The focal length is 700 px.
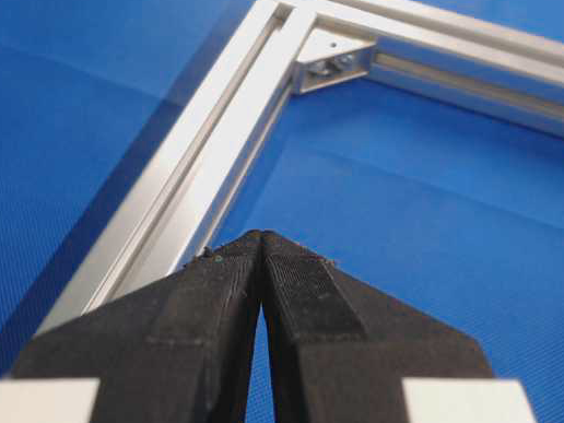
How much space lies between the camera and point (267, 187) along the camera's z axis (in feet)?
0.91

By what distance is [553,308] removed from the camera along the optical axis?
0.26 metres

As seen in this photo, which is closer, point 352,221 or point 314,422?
point 314,422

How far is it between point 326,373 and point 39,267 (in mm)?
193

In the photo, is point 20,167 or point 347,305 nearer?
point 347,305

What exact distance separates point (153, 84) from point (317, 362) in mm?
251

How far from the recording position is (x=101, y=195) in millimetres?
265

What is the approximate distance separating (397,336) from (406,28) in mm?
250

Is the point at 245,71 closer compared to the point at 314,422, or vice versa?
the point at 314,422

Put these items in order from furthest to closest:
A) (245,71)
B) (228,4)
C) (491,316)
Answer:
(228,4) > (245,71) > (491,316)

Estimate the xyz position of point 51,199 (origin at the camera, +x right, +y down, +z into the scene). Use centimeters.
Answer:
(-8.7, -0.5, 26.1)

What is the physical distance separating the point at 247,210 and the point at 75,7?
0.484 feet

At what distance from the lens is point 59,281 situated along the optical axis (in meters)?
0.24

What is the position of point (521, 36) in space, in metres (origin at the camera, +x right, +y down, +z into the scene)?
(0.106, -0.077, 0.314)

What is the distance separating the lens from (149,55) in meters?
0.32

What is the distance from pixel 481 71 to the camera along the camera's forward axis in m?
0.31

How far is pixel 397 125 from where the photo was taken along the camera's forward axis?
0.31 m

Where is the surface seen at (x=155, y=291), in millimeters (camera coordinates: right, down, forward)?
(-19, 12, 102)

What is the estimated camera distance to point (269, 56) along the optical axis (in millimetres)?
290

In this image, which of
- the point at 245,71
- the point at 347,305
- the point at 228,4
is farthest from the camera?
the point at 228,4

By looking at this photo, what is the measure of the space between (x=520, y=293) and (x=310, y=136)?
0.10 metres

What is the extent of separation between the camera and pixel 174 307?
0.09 m

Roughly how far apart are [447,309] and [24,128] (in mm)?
182
